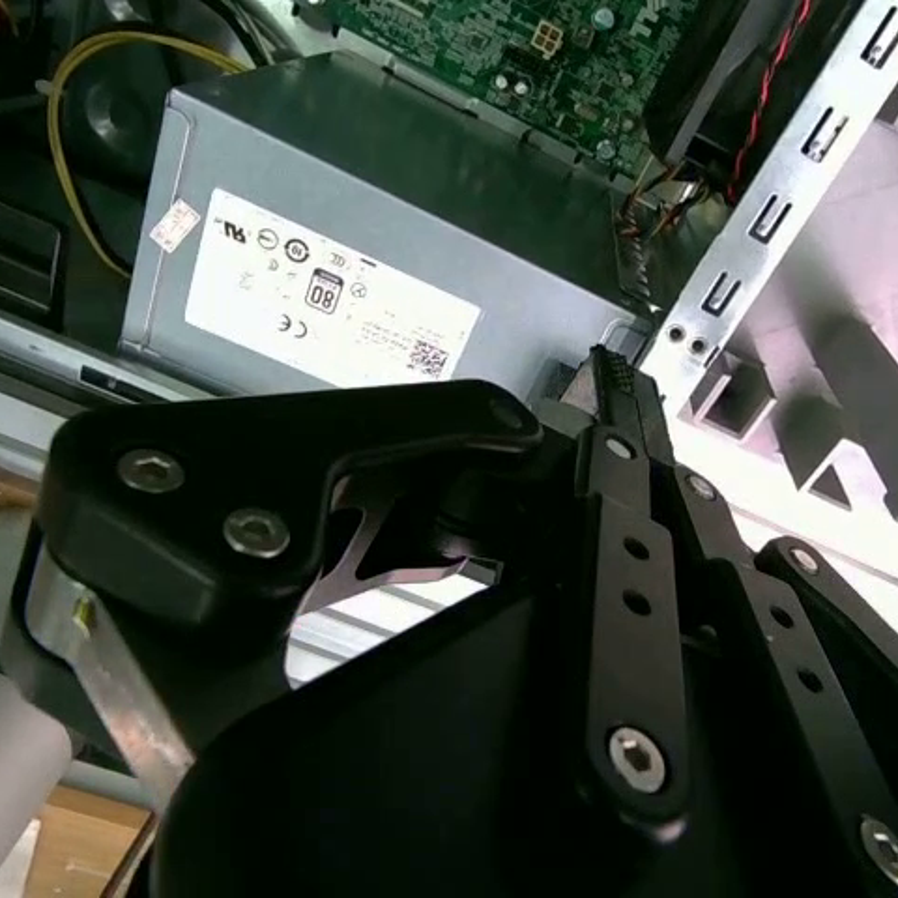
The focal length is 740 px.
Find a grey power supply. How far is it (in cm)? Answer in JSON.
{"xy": [348, 234], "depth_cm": 20.0}
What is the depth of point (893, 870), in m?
0.062
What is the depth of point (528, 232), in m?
0.223
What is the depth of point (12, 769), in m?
0.382
